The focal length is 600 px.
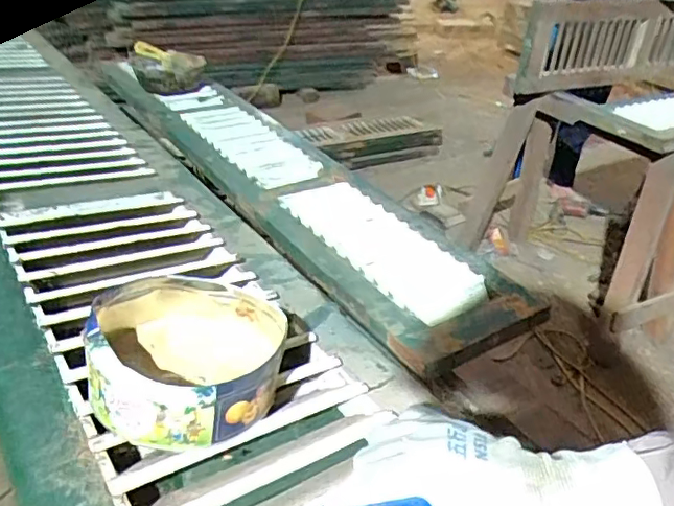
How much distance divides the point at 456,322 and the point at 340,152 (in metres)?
1.920

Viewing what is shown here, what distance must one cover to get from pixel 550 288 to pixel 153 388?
201.9cm

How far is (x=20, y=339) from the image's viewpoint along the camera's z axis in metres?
0.536

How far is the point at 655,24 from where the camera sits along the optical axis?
216.3cm

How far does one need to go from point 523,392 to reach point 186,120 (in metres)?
1.197

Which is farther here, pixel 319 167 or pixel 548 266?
pixel 548 266

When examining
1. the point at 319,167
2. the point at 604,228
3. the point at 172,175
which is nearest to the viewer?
the point at 172,175

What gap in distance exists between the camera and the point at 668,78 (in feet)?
7.695

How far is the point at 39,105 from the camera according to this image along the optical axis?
1.026m

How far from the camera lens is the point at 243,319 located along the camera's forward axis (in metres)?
0.543

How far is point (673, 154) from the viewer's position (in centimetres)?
162.2

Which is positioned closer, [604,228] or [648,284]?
[648,284]

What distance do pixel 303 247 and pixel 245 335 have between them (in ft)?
1.675

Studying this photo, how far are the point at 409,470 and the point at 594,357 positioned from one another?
1.770 meters

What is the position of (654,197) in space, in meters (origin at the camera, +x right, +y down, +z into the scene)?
(0.882, -0.155, 1.661)

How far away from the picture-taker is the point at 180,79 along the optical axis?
1.688 meters

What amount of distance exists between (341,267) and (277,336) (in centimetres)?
50.8

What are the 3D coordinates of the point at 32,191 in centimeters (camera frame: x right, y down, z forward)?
(-38.4, -7.7, 75.4)

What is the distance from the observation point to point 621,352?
192.5 cm

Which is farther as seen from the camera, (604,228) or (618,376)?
(604,228)

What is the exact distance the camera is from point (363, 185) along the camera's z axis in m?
1.280

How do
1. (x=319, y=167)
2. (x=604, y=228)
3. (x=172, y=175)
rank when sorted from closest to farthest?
(x=172, y=175)
(x=319, y=167)
(x=604, y=228)

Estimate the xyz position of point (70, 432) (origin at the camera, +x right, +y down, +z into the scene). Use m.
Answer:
(-0.201, 0.135, 0.452)
